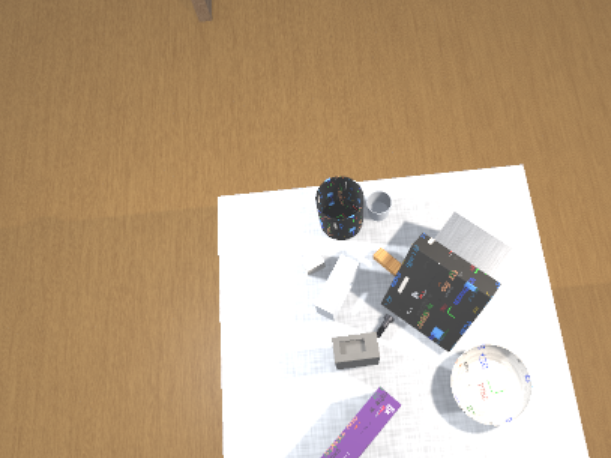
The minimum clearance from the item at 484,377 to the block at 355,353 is 10.2 cm.
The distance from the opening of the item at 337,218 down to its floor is 8.0 cm.
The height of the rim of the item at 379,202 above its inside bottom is 3.4 cm.
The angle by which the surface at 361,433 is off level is 0 deg.
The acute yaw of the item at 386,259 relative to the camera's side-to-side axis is 43 deg.
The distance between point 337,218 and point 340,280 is 12.7 cm.
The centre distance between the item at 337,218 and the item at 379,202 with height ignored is 6.2 cm.
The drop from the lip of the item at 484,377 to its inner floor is 2.6 cm.
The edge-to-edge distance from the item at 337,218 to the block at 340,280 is 4.1 cm.
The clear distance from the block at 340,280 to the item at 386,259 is 3.2 cm.
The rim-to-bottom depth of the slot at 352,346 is 0.5 cm.
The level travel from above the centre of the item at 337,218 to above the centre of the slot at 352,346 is 21.9 cm.
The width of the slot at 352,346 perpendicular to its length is 1.8 cm.
